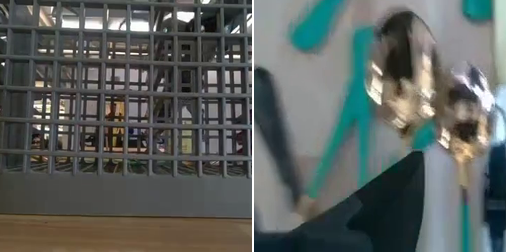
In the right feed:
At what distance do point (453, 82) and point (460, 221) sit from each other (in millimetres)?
78

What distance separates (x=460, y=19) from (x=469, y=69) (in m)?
0.032

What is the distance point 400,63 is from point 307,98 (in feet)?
0.196

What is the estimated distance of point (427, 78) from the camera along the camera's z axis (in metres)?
0.180

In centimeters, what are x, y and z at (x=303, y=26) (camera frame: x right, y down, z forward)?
(-4.4, -6.0, 21.0)

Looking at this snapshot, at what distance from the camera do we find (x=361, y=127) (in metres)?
0.194

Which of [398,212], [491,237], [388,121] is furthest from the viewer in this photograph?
[388,121]

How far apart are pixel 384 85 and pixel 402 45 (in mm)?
24

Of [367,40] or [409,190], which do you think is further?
[367,40]

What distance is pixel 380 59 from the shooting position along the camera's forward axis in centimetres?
18.6

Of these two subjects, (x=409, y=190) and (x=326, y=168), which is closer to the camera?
(x=409, y=190)

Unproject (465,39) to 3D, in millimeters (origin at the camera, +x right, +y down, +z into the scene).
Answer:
(51, -53, 191)

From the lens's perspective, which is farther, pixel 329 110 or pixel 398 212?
pixel 329 110

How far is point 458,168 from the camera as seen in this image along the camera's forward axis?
0.591 feet

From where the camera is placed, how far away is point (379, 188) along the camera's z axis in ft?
0.263

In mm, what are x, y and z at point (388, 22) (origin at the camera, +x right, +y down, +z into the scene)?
(5, -59, 187)

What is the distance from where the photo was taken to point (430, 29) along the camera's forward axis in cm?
19.6

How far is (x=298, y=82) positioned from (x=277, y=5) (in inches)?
2.04

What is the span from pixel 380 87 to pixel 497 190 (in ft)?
0.284

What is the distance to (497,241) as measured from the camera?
0.559 ft

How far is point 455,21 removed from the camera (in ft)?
0.635

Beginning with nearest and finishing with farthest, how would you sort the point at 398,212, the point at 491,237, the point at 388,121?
the point at 398,212 → the point at 491,237 → the point at 388,121

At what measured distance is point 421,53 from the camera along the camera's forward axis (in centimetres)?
18.1
